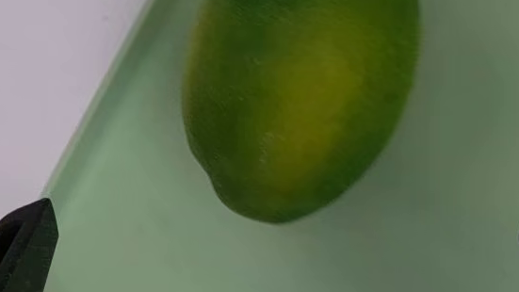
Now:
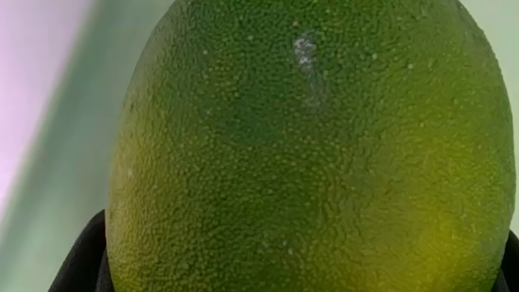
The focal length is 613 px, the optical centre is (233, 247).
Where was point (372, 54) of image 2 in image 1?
moved
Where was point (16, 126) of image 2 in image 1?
out of view
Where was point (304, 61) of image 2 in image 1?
moved
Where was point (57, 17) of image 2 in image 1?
out of view
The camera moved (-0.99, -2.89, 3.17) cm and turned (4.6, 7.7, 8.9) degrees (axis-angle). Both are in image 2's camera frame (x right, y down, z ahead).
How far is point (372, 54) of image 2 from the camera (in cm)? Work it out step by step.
Match in image 1: it moved, so can't triangulate
Depth ≈ 7.8 cm
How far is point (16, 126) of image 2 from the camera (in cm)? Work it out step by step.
Match in image 1: out of view, so can't triangulate
Depth ≈ 19.5 cm
